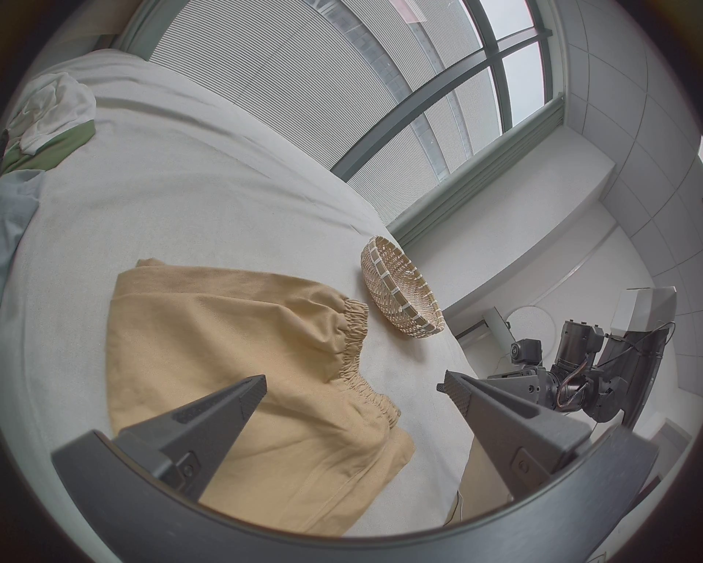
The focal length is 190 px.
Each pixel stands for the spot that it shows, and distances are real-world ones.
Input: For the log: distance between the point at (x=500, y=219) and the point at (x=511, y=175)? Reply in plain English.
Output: Best guess: 54 cm.
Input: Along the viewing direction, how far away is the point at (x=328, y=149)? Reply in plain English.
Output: Maybe 109 cm.
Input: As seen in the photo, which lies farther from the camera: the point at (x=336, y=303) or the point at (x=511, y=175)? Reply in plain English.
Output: the point at (x=511, y=175)
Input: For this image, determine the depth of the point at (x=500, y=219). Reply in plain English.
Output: The depth is 148 cm.
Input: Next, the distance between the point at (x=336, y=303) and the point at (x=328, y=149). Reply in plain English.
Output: roughly 127 cm
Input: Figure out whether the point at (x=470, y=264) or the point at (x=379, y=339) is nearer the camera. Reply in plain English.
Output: It's the point at (x=379, y=339).
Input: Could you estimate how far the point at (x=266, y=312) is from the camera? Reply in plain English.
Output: The depth is 14 cm.
